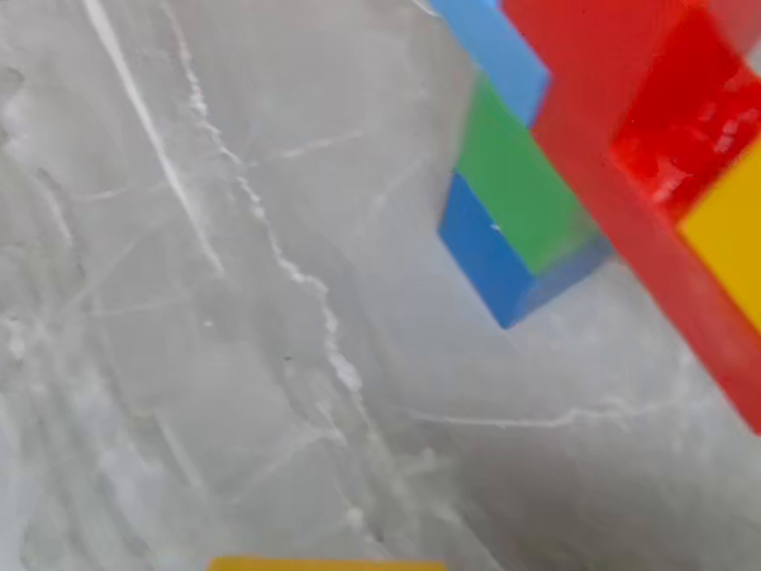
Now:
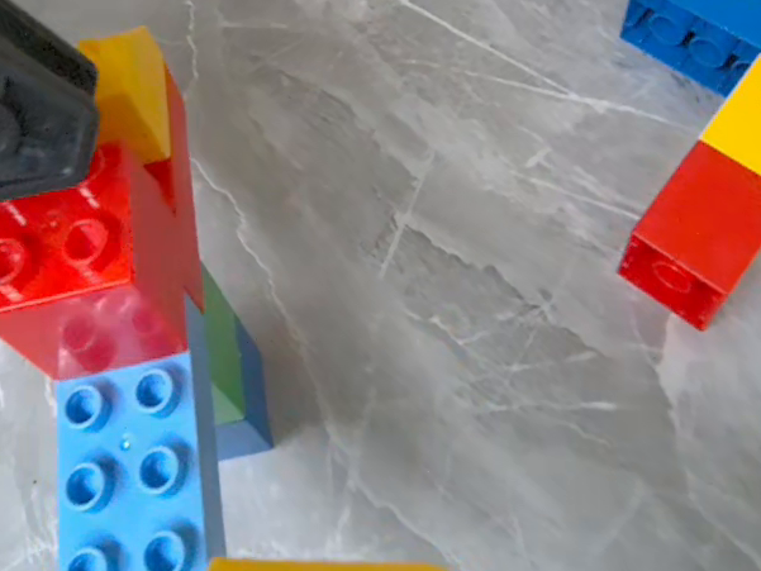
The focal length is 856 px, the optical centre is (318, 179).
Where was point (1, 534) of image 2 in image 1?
[259, 425]
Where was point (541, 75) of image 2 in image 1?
out of view
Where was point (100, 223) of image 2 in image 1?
moved
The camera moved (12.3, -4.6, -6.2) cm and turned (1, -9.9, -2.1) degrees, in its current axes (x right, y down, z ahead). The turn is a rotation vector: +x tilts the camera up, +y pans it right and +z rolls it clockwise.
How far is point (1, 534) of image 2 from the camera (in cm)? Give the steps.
In image 1: (259, 425)
Lens distortion: small, but non-square pixels can throw off triangulation
Estimated depth ≈ 27.8 cm
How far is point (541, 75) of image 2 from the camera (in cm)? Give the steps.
In image 1: out of view, so can't triangulate
Estimated depth ≈ 32.6 cm
